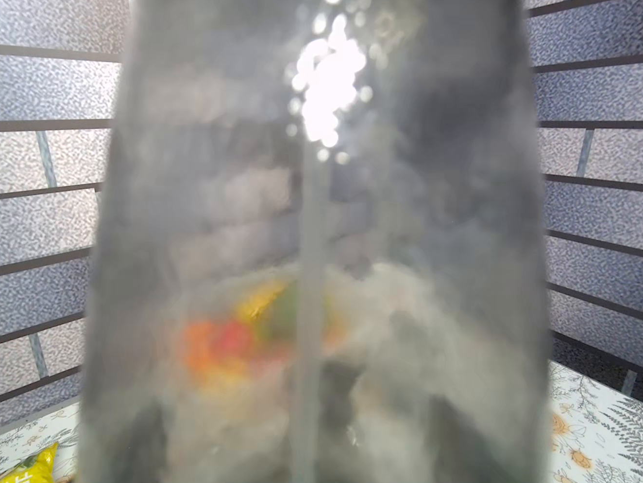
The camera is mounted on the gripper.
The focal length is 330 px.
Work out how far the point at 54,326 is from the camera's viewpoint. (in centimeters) 47.1 cm
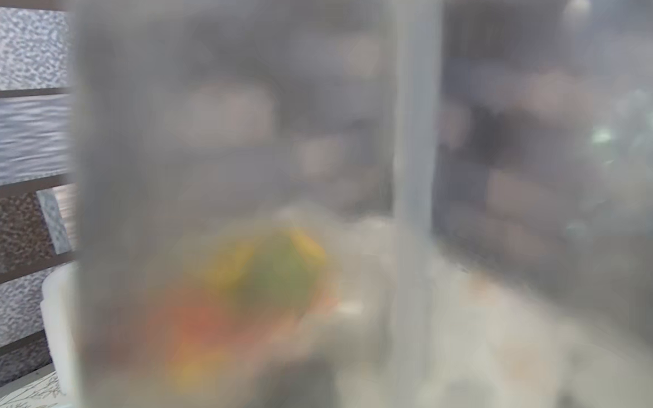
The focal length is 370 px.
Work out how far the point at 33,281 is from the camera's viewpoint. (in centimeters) 53.3 cm
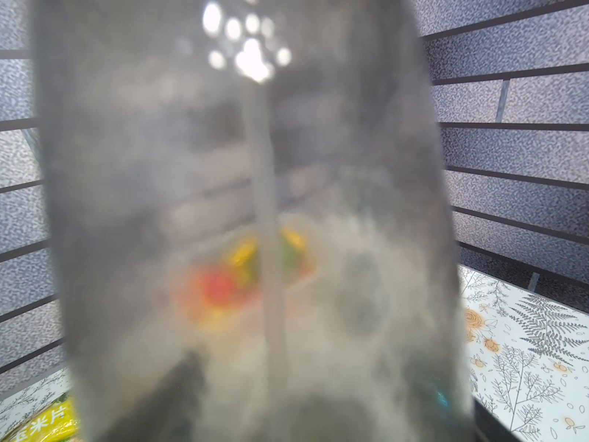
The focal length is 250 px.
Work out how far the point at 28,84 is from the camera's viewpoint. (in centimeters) 38.9 cm
